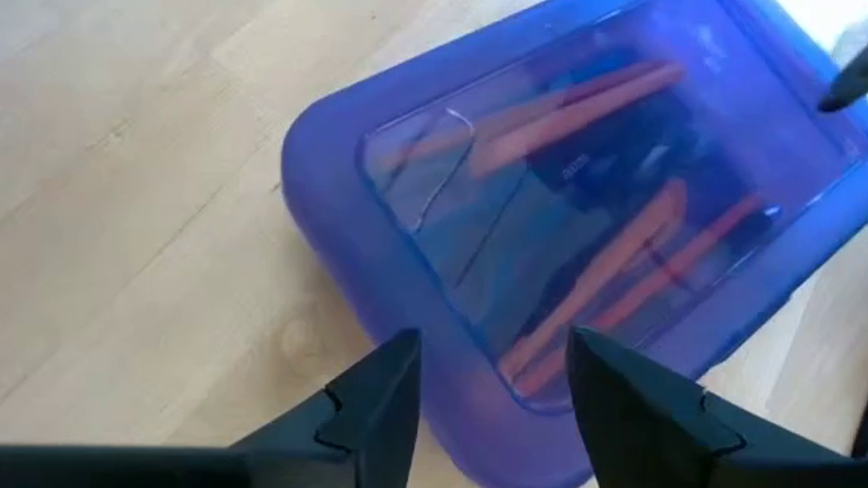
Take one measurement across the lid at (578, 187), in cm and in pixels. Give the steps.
Real span ~ 14.0 cm
Edge pixels: (452, 42), (725, 355)
Span in pixels = sqrt((725 - 452)**2 + (355 - 42)**2) = 415 px
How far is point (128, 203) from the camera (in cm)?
18.8
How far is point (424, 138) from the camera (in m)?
0.182
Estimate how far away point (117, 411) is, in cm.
16.8
